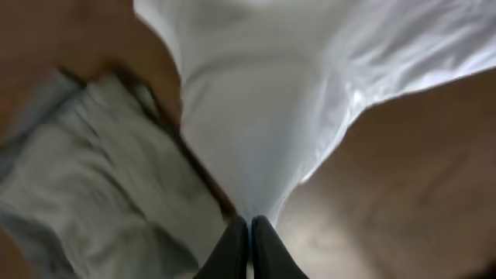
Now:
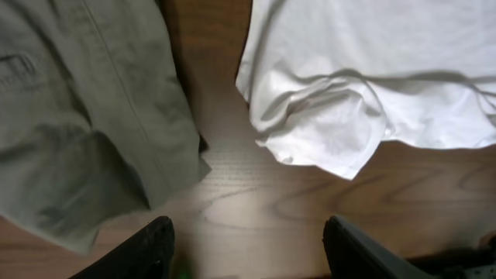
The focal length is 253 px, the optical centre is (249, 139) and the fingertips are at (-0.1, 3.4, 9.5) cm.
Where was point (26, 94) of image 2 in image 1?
[103, 211]
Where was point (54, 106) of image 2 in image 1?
[120, 213]
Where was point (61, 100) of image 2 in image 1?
[123, 208]
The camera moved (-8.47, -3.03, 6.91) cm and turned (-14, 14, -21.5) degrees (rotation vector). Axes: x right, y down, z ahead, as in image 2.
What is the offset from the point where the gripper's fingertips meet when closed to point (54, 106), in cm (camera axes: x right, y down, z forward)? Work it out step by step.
Same point in image 1: (120, 213)
Lens distortion: small
Corrected for the turn = (120, 213) rotated by (14, -14, 21.5) degrees = (23, 85)
Parallax in x = 23 - 54 = -31 px
Pixels from centre = 23 - 249 = -226 px
Depth = (focal length * move right - pixels from centre * move ahead) / parallax = (253 * (-8.47) - (-226) * 6.91) / (-31) = (-2142.91 - (-1561.66)) / (-31) = -581.25 / (-31) = 18.8 cm
Right of the camera ~ -14.8 cm
Down from the camera ~ -2.5 cm
Offset = (right, down, depth) - fingertips = (-14.8, -2.5, 18.8) - (-0.1, 3.4, 9.5) = (-14.7, -5.9, 9.3) cm
Between the fingers? no
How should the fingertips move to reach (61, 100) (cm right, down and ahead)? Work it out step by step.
Same point in image 1: (123, 208)
Lens distortion: small
Corrected for the turn = (123, 208) rotated by (14, -14, 21.5) degrees = (29, 81)
Parallax in x = 29 - 61 = -32 px
Pixels from centre = 29 - 249 = -220 px
Depth = (focal length * move right - pixels from centre * move ahead) / parallax = (253 * (-8.47) - (-220) * 6.91) / (-32) = (-2142.91 - (-1520.2)) / (-32) = -622.71 / (-32) = 19.5 cm
Right of the camera ~ -14.8 cm
Down from the camera ~ -3.1 cm
Offset = (right, down, depth) - fingertips = (-14.8, -3.1, 19.5) - (-0.1, 3.4, 9.5) = (-14.7, -6.5, 10.0) cm
Between the fingers? no
